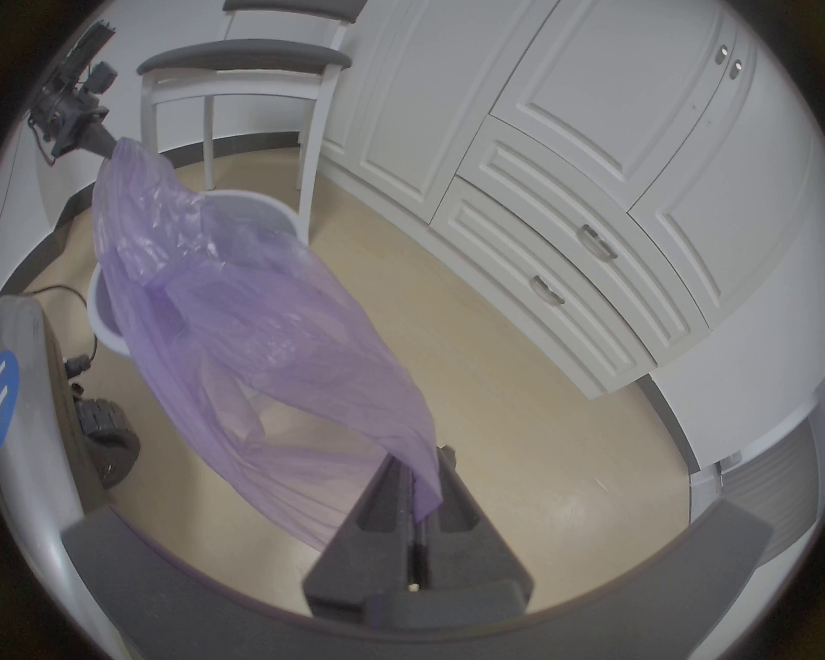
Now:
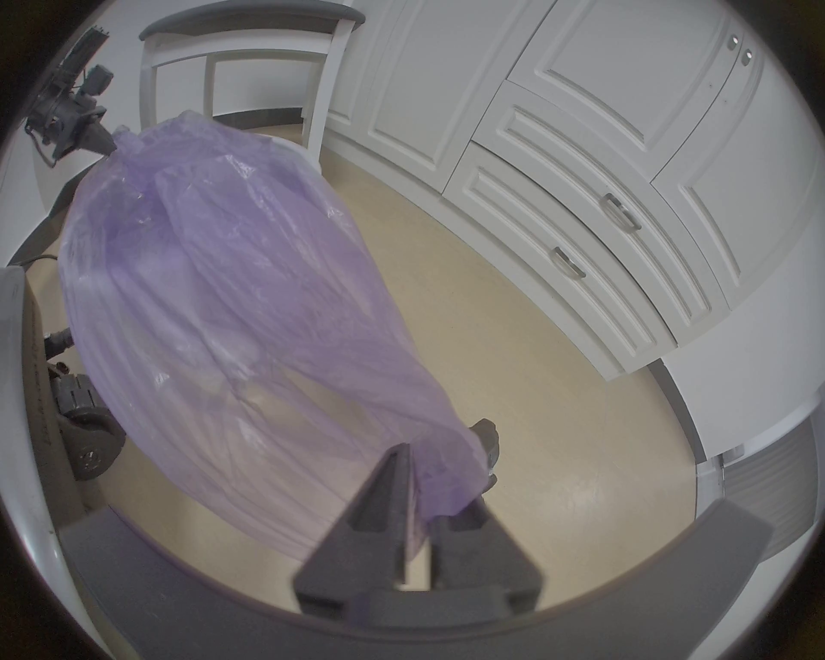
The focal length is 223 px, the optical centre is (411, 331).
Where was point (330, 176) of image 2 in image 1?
[324, 205]
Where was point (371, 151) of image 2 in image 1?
[363, 180]
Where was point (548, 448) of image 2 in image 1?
[524, 466]
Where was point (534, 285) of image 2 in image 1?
[516, 310]
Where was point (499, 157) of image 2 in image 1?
[481, 190]
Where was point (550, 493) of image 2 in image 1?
[526, 508]
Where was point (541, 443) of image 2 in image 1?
[517, 462]
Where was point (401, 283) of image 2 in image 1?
[388, 315]
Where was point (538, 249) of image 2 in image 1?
[519, 278]
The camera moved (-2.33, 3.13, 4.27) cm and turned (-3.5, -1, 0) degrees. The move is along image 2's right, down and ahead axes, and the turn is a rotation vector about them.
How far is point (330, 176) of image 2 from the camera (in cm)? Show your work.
In image 1: (324, 205)
Lens distortion: too large to triangulate
Depth by eye ≈ 60.7 cm
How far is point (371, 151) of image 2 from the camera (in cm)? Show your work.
In image 1: (363, 180)
Lens distortion: too large to triangulate
Depth by eye ≈ 64.0 cm
